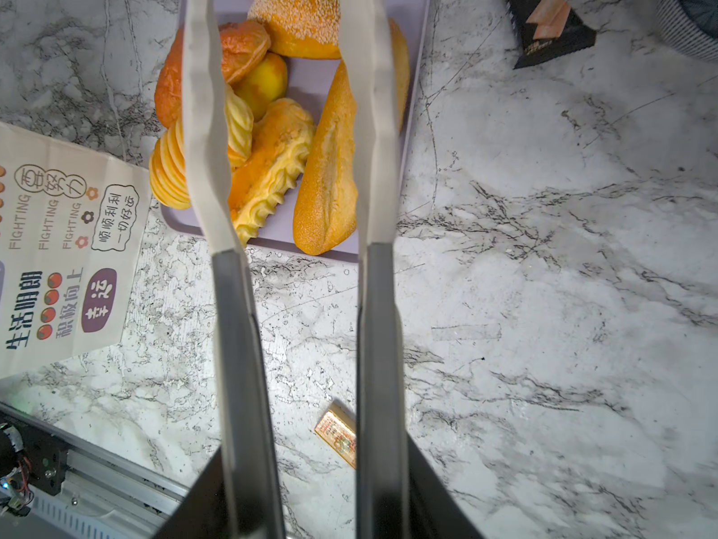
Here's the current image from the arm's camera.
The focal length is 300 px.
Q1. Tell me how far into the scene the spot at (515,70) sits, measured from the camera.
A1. around 27.7 cm

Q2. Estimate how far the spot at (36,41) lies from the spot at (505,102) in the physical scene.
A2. around 60.3 cm

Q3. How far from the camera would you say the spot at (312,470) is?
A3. around 32.2 cm

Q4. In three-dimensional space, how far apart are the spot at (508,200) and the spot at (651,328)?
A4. around 14.2 cm

